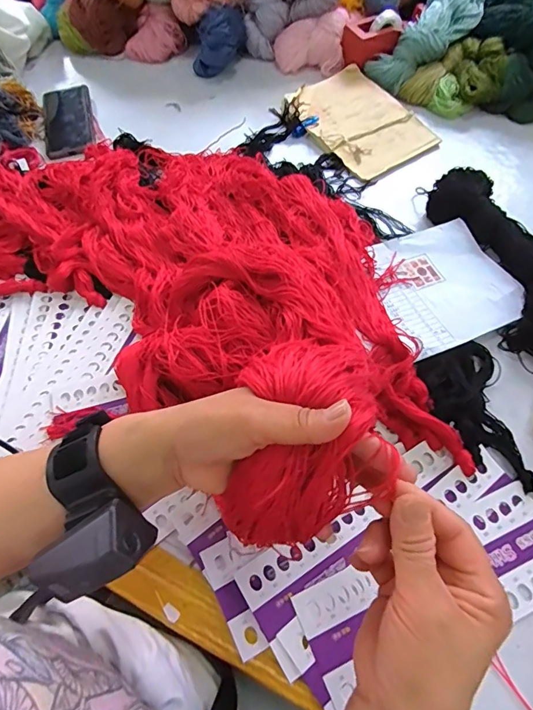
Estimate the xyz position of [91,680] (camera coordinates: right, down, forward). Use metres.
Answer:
(-0.095, 0.176, 0.235)

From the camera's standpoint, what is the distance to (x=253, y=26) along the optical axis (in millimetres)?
711

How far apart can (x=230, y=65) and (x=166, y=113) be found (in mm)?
159

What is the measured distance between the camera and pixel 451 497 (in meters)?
0.391

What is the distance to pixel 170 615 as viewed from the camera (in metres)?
0.355

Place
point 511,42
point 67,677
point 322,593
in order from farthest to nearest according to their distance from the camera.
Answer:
point 511,42 > point 322,593 > point 67,677

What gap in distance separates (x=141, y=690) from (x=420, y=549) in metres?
0.231

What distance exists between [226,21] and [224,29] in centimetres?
1.1

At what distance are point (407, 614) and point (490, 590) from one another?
46 millimetres

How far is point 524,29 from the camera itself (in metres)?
0.603

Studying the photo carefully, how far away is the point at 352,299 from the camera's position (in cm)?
44.6

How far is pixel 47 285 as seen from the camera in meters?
0.504

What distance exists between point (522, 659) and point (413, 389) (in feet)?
0.729

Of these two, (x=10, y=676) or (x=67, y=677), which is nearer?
(x=10, y=676)

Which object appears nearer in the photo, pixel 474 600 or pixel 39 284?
pixel 474 600

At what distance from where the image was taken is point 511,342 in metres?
0.461

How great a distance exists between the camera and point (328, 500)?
0.241 meters

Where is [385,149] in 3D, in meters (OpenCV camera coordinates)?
(0.173, -0.300, 0.612)

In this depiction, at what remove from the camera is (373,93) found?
2.163ft

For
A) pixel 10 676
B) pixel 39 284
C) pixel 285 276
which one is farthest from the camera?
pixel 39 284

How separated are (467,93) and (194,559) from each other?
717 millimetres

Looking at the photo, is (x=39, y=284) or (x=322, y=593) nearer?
(x=322, y=593)

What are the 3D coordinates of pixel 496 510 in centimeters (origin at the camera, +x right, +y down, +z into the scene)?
(20.2, 13.6, 38.6)
